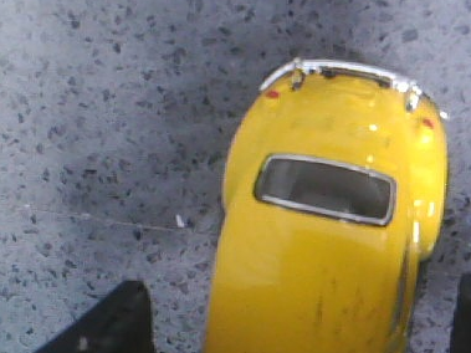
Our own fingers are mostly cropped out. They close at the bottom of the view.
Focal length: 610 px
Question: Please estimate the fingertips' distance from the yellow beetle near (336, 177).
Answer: about 3.6 cm

